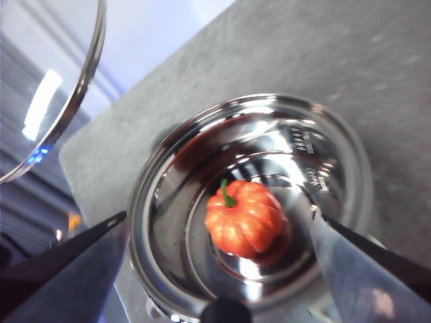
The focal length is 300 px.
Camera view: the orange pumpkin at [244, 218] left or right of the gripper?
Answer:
right
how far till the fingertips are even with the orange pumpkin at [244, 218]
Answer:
approx. 5.7 inches
